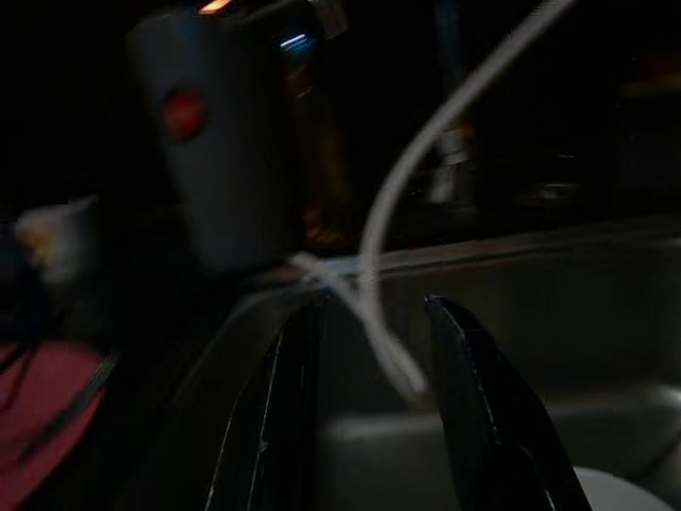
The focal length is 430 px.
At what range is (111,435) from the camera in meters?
0.232

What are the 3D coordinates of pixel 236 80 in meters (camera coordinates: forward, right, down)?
(0.394, -0.094, -0.153)

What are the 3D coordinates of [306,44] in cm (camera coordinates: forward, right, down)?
(44.5, -3.4, -21.0)

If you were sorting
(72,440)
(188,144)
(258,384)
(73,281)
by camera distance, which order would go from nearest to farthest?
(258,384) → (72,440) → (188,144) → (73,281)

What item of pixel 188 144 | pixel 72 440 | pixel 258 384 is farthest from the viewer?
pixel 188 144

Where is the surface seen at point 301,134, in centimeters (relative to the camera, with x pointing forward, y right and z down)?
(45.3, -4.0, -11.9)

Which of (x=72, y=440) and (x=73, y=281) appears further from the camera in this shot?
(x=73, y=281)

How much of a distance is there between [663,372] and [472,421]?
1.552 feet

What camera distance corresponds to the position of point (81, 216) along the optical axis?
51.9cm

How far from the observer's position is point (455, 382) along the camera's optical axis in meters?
0.085

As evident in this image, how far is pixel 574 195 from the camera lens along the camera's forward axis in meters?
0.474

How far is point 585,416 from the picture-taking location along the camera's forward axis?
0.428 m

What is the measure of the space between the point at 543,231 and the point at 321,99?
26.6 cm

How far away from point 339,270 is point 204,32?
0.833ft

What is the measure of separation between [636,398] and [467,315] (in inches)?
17.64

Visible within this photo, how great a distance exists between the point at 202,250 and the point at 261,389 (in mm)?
400

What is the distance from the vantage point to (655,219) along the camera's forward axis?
1.409 ft

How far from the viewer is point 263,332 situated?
0.423 m

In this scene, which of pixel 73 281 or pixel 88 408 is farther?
pixel 73 281

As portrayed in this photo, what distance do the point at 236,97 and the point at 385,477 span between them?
0.383m

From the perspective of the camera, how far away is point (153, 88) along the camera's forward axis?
402mm

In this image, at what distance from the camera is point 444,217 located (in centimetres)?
48.0

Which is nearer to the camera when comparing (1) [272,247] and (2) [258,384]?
(2) [258,384]
